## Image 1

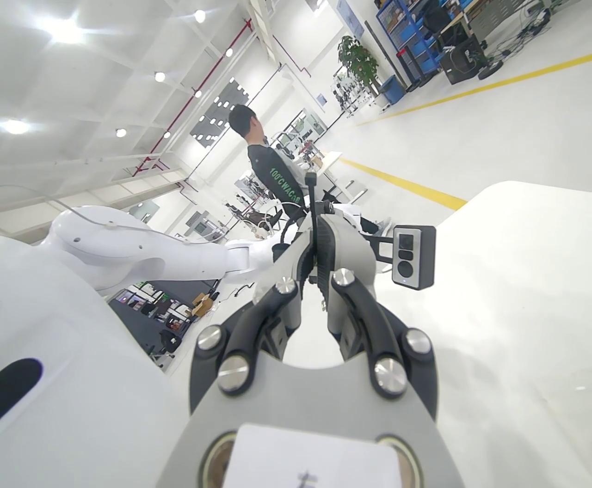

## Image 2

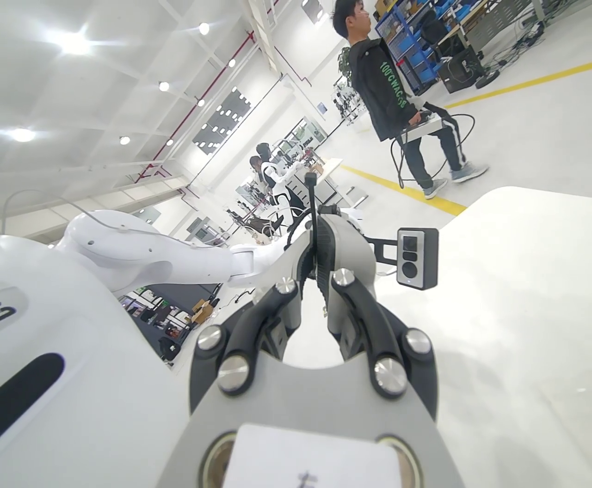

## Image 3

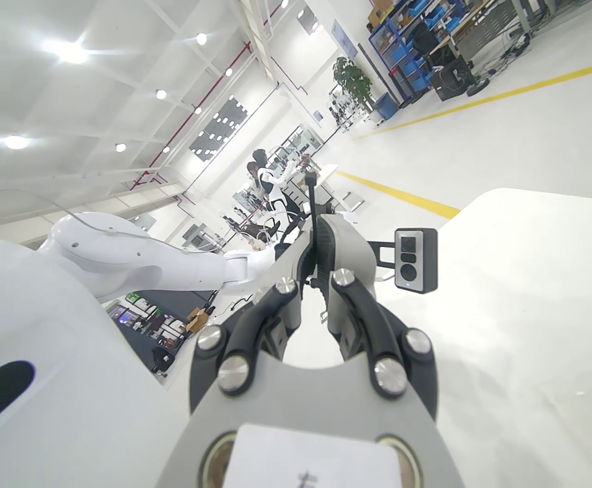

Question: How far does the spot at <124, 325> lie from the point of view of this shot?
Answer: about 3.61 metres

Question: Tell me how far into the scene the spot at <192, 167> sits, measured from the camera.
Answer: about 6.41 metres

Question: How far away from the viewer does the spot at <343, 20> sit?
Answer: about 4.02 metres

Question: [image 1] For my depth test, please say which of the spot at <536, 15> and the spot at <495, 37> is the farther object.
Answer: the spot at <495, 37>

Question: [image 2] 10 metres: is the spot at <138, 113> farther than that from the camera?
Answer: no

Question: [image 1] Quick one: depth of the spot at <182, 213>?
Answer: about 6.21 metres

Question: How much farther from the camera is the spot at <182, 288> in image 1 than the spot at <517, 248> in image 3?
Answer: 3.73 metres

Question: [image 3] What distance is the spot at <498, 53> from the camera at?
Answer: about 2.94 metres

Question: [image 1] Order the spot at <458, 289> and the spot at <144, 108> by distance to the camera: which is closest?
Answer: the spot at <458, 289>

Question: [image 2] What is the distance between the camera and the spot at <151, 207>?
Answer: about 5.97 metres

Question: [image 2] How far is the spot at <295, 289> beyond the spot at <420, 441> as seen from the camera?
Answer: about 0.04 metres

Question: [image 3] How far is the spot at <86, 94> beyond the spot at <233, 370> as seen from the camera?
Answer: about 3.63 metres

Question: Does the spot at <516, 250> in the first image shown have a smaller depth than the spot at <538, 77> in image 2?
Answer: yes

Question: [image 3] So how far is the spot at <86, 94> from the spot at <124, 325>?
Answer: about 4.20 metres

